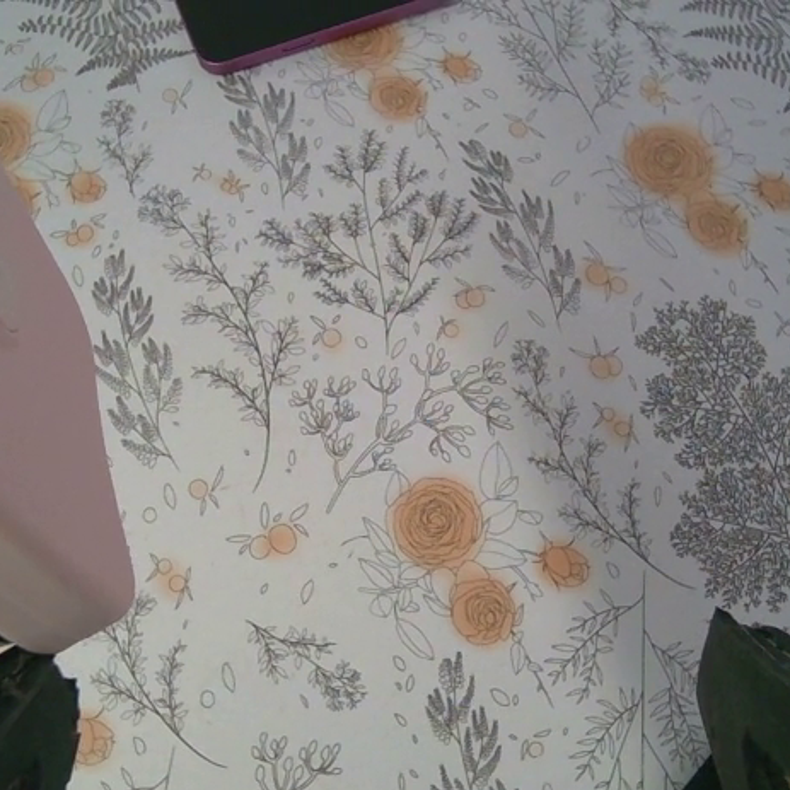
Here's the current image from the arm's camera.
Query: Look at the pink phone case seen at x=272, y=55: is the flowered table cover seen at x=594, y=290 to its left or its right in the photo?
Result: Right.
Query: To get the flowered table cover seen at x=594, y=290 to the pink phone case seen at x=272, y=55, which way does it have to go in the frame: down or up?
Result: Up.
